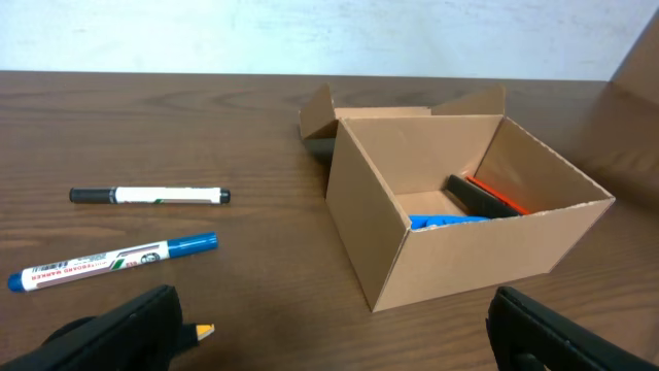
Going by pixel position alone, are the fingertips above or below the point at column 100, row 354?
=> above
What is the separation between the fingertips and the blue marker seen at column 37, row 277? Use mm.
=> roughly 252 millimetres
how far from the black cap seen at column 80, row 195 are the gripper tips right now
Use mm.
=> roughly 308 millimetres
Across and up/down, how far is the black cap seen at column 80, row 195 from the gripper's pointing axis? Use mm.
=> left by 229 millimetres and down by 68 millimetres
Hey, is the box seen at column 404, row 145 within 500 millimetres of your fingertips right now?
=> yes
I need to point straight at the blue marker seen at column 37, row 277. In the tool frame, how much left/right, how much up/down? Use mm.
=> left by 208 millimetres and down by 89 millimetres
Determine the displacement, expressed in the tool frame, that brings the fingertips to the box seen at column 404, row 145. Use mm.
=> right by 73 millimetres, down by 41 millimetres and forward by 253 millimetres
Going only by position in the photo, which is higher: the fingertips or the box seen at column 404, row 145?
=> the box seen at column 404, row 145
